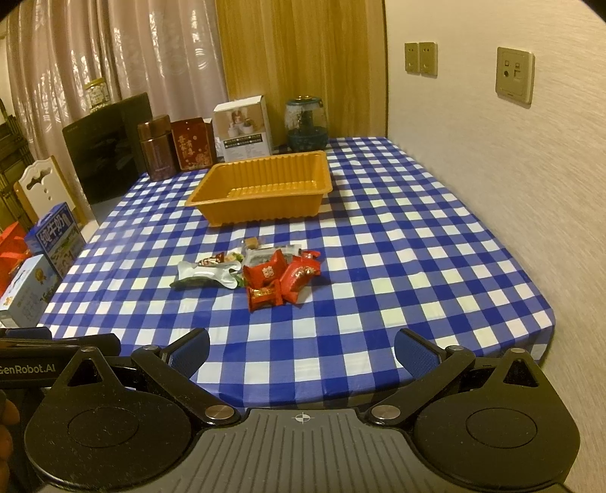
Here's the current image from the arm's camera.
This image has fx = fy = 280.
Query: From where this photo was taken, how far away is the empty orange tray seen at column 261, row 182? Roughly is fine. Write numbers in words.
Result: Sixty-six centimetres
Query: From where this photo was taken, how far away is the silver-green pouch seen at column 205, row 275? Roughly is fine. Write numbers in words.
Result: Forty-one centimetres
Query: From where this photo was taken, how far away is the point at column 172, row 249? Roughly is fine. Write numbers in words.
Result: Fifty centimetres
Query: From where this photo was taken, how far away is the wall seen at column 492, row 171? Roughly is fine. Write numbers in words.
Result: Forty-one centimetres
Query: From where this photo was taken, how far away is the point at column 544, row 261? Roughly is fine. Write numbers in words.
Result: Thirty-one centimetres
